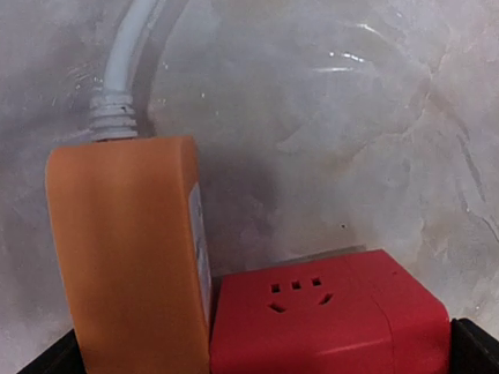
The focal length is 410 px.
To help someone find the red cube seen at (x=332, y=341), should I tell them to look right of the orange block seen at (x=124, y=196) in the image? yes
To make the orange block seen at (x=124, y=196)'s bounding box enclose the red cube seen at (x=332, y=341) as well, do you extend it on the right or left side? right
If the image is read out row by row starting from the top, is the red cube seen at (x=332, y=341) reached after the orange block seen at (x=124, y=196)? yes
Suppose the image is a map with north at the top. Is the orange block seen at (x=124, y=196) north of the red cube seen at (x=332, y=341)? yes
